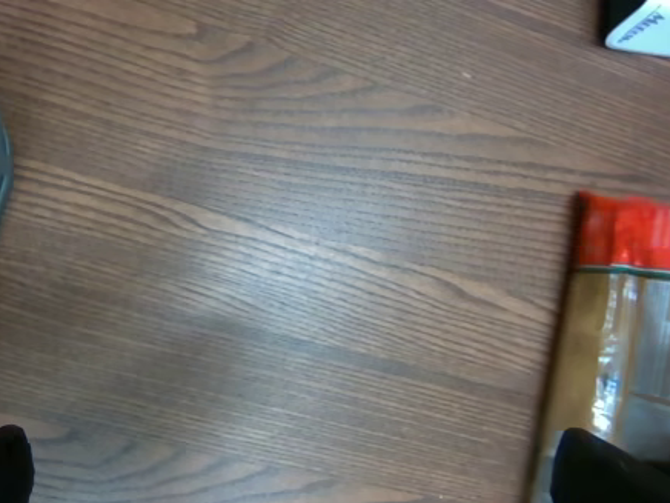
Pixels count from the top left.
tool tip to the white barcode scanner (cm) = 44.8
